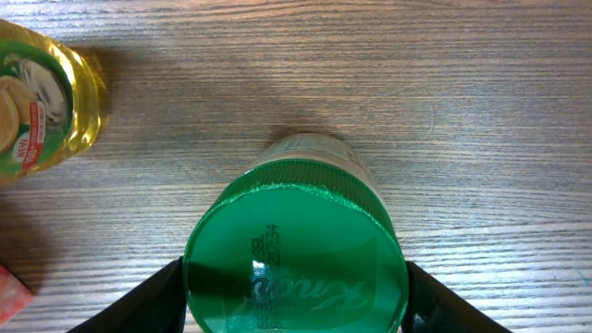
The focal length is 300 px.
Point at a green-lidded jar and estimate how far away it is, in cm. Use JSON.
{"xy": [294, 268], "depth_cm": 8.3}
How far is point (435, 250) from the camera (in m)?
0.179
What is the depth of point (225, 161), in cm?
16.4
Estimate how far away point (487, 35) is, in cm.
14.9
